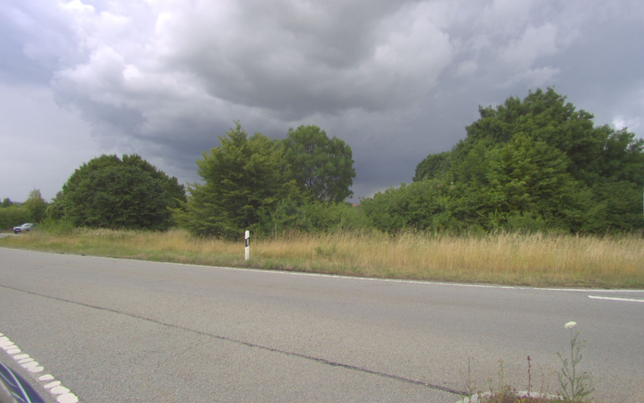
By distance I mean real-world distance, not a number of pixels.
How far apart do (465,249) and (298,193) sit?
1045 cm

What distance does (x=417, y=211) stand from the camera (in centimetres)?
2113

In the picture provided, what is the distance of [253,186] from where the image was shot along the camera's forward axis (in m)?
21.1

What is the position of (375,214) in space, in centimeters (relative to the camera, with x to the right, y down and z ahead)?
(316, 73, 2188)

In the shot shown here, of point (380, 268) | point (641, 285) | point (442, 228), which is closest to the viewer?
point (641, 285)

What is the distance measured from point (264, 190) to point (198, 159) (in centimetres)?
484

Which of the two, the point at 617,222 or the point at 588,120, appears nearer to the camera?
the point at 617,222

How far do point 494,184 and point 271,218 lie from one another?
42.9 ft

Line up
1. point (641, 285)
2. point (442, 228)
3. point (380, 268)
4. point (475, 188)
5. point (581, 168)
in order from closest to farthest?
point (641, 285) < point (380, 268) < point (442, 228) < point (475, 188) < point (581, 168)

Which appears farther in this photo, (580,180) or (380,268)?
(580,180)

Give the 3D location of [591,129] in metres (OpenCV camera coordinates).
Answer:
(15.91, -4.12, 22.24)

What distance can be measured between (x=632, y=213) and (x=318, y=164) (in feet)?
61.4

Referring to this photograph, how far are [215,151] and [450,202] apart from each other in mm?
13536

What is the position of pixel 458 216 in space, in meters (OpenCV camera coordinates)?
(7.67, 0.85, 20.96)

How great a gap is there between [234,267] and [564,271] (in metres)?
9.23

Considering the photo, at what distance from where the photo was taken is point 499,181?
21449 millimetres

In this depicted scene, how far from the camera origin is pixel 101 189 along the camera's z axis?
31980 millimetres

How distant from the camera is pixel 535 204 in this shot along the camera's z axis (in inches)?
809

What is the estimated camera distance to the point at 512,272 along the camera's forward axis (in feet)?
33.9

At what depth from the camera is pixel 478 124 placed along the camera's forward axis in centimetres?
2867

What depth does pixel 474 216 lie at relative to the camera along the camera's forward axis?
21.1m

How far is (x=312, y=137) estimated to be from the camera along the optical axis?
87.5 feet

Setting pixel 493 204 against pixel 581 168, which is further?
pixel 581 168
